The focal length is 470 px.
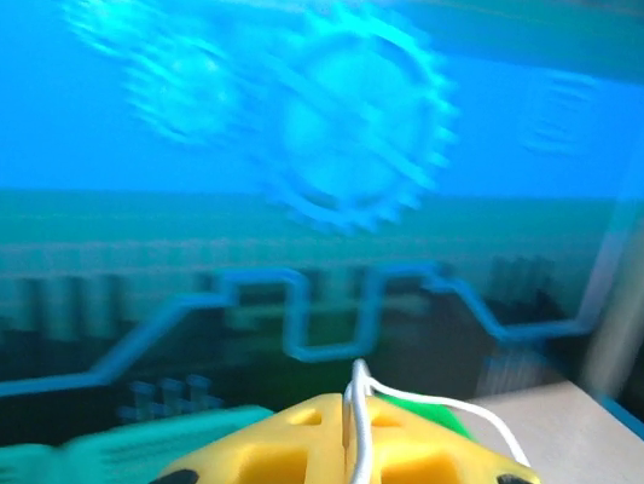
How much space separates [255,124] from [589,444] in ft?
2.528

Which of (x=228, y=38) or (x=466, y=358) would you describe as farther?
(x=466, y=358)

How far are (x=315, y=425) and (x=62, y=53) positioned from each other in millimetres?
526

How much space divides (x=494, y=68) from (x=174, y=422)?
63.8 cm

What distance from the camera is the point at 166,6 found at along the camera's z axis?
1.618 feet

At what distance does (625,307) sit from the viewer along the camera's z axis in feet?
2.889

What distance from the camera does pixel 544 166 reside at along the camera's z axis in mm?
724

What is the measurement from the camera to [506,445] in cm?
77.3

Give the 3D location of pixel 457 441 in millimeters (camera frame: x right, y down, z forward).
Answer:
(21, 31, 71)

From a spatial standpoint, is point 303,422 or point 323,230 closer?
point 303,422

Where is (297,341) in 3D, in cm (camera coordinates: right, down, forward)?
(-3.5, 14.8, 70.0)

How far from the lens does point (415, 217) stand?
68.5 centimetres

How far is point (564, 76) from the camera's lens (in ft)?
2.221

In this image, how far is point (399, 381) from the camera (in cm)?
79.6

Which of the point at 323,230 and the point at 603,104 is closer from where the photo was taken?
the point at 323,230

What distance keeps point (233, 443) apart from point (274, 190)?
0.543 metres

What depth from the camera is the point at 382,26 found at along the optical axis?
570 millimetres
